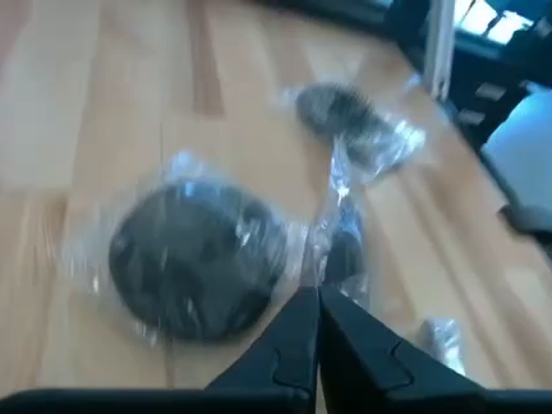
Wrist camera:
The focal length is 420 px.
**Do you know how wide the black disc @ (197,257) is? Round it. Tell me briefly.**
3 inches or so.

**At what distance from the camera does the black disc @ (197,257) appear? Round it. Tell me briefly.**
Somewhere near 7 inches.

